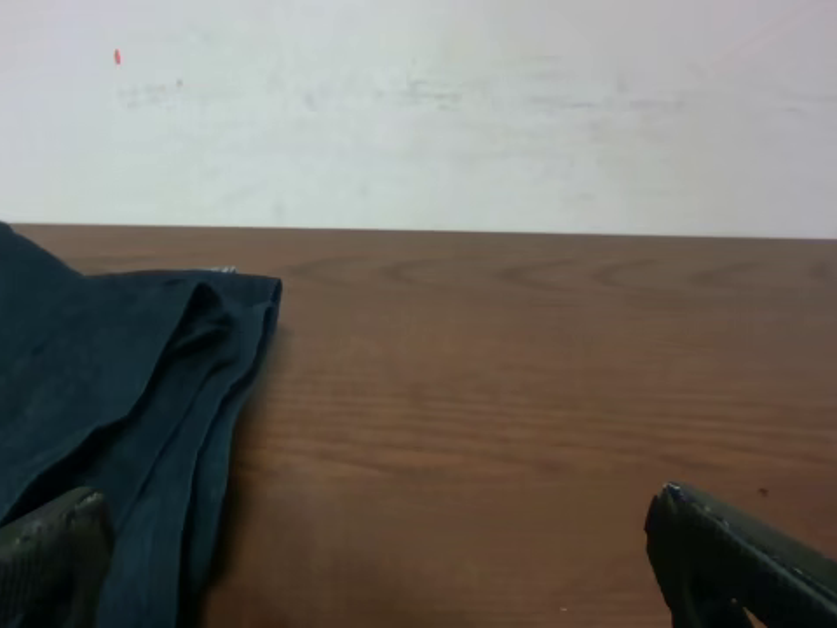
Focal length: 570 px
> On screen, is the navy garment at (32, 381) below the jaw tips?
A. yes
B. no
B. no
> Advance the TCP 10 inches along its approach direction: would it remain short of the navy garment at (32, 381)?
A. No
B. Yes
A. No
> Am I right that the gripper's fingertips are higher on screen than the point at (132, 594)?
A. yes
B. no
A. yes
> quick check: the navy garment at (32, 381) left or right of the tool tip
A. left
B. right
A. left
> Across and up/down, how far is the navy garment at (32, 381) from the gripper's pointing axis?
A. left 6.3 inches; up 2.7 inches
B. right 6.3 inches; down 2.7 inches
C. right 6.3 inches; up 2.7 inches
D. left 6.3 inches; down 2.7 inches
D. left 6.3 inches; down 2.7 inches
